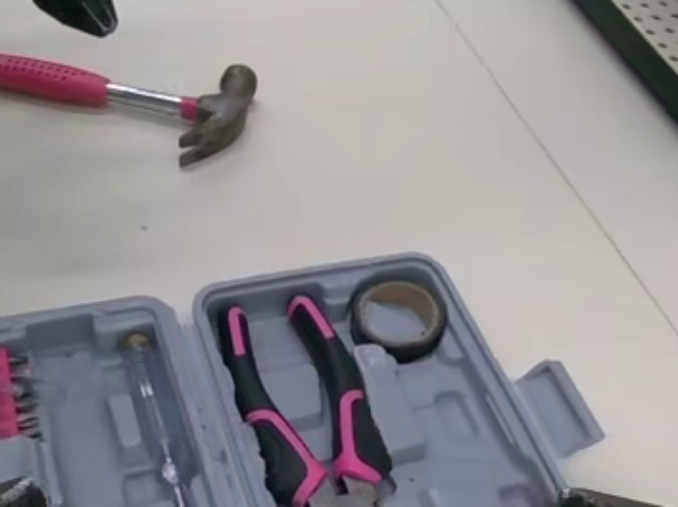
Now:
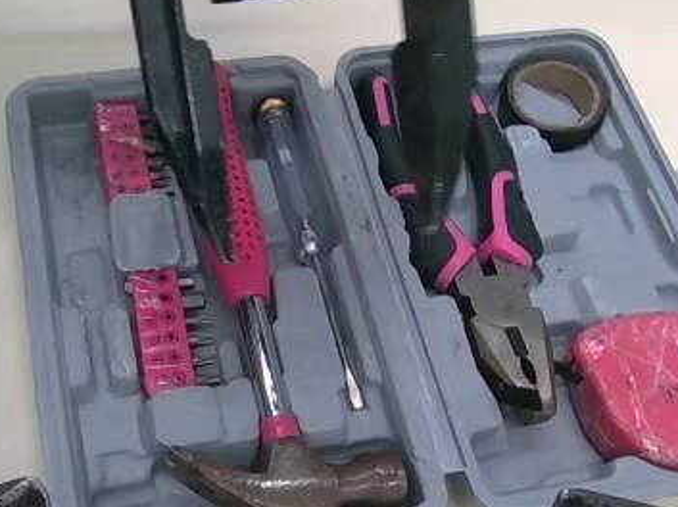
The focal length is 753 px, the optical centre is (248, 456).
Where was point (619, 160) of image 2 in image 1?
[461, 367]
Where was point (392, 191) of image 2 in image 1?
[248, 417]
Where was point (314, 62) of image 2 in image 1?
[171, 299]
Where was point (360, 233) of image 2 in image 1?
[215, 465]
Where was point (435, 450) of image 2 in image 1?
out of view
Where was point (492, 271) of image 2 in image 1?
[344, 490]
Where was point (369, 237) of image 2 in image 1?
[224, 468]
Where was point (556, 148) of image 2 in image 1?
[402, 361]
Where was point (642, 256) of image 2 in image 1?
[485, 462]
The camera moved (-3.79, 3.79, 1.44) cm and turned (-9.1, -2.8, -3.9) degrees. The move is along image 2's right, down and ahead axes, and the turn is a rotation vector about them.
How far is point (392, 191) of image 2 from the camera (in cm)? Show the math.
Same point in image 1: (248, 417)
Lens distortion: small
Corrected for the turn = (248, 417) rotated by (9.1, 2.8, 3.9) degrees = (292, 296)
Parallax in y = 296 - 191 = 105 px
Pixels from centre = 296 - 456 = -160 px
Depth = (focal length · move down - pixels from centre · move ahead) / parallax = (753 · 3.79 - (-160) · 1.44) / 105 = (2853.87 - (-230.4)) / 105 = 3084.27 / 105 = 29.4 cm
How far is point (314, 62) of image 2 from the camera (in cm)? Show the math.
Same point in image 1: (171, 299)
Lens distortion: small
Corrected for the turn = (171, 299) rotated by (9.1, 2.8, 3.9) degrees = (221, 166)
Parallax in y = 166 - 62 = 104 px
Pixels from centre = 166 - 456 = -290 px
Depth = (focal length · move down - pixels from centre · move ahead) / parallax = (753 · 3.79 - (-290) · 1.44) / 104 = (2853.87 - (-417.6)) / 104 = 3271.47 / 104 = 31.5 cm
